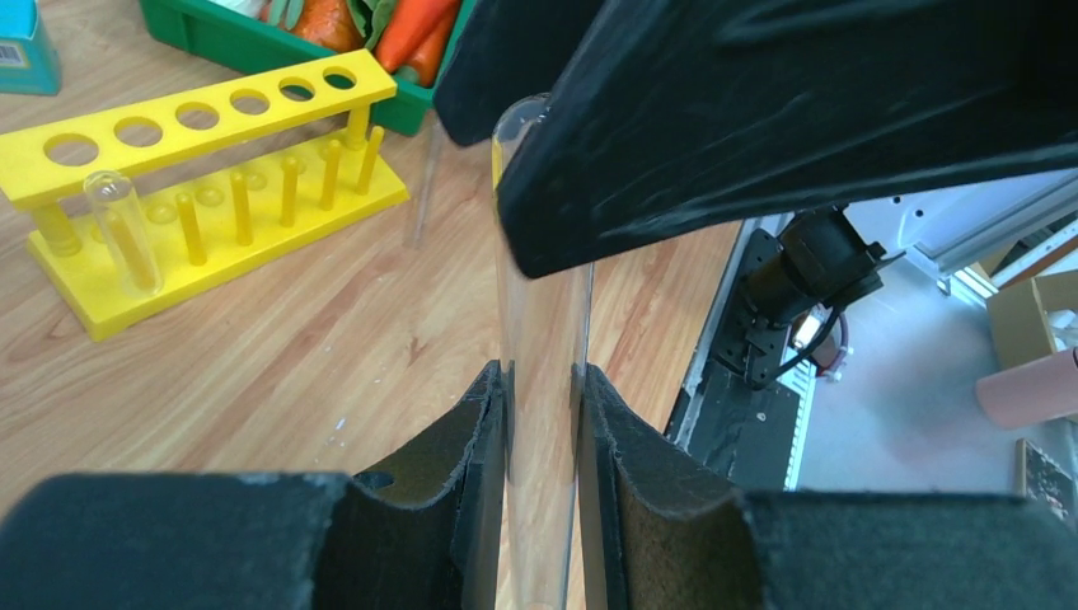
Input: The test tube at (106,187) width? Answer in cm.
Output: 2.2 cm.
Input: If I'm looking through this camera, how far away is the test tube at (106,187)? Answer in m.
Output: 0.261 m.
